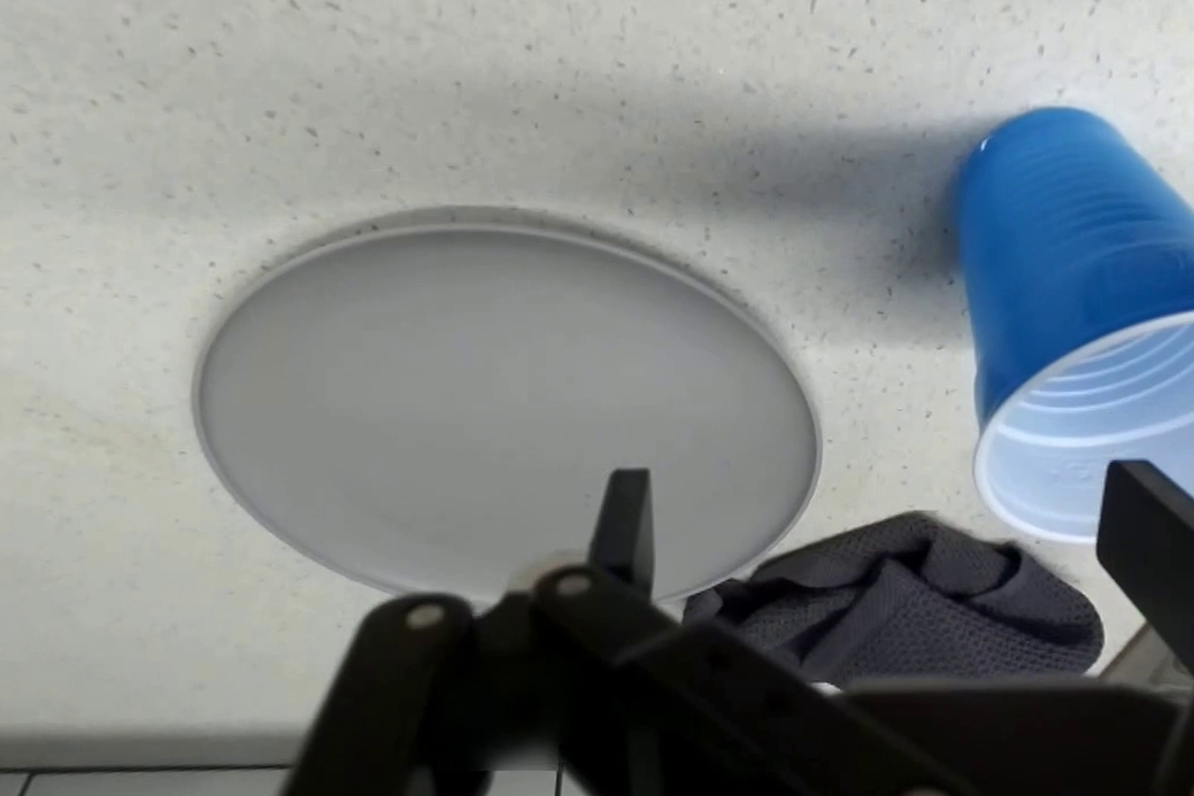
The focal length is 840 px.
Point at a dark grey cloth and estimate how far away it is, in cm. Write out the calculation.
Pixel: (902, 599)
Opposite edges: (685, 610), (1071, 587)
Size in pixels = √((1071 − 685)² + (610 − 587)²) = 387 px
Actual size ≈ 21.3 cm
Depth = focal length × actual size / size in pixels = 840 × 21.3 / 387 = 46.2 cm
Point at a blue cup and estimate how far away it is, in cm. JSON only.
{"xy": [1157, 360], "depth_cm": 26.1}
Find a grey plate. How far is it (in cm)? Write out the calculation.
Pixel: (459, 365)
Opposite edges: (197, 413), (810, 409)
Size in pixels = √((810 − 197)² + (413 − 409)²) = 613 px
Actual size ≈ 26.0 cm
Depth = focal length × actual size / size in pixels = 840 × 26.0 / 613 = 35.6 cm
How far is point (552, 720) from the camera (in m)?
0.117
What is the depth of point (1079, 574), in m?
0.472
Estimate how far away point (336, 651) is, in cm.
52.9
